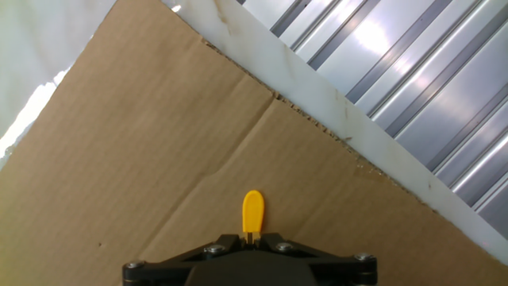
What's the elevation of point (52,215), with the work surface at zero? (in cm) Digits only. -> 0.0
